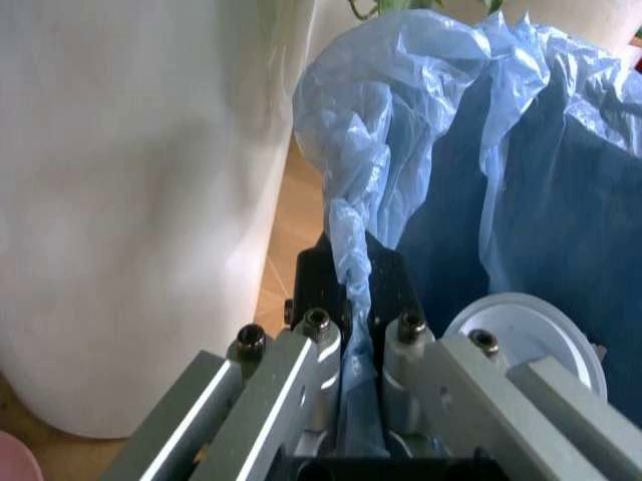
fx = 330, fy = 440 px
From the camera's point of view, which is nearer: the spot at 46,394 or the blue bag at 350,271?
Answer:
the blue bag at 350,271
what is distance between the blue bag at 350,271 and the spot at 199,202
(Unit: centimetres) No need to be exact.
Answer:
20 centimetres
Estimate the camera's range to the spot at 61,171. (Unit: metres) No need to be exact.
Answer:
0.21 metres
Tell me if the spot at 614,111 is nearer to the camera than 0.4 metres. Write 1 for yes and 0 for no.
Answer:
1
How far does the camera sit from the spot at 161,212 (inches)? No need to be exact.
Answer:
10 inches
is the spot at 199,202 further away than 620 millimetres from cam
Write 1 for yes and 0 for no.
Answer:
0
